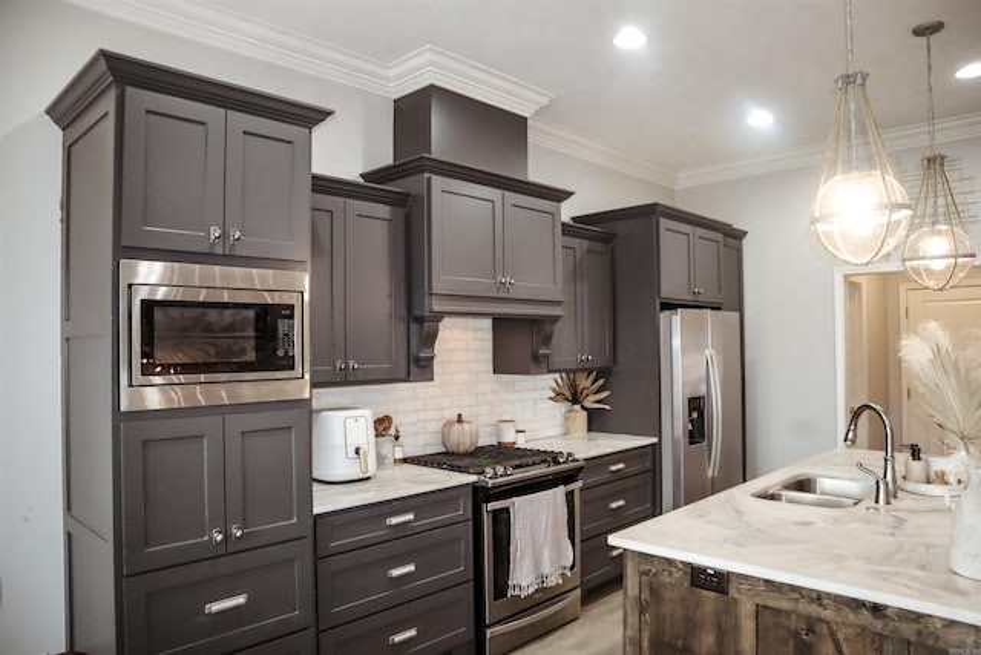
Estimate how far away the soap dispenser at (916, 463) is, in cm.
288.9
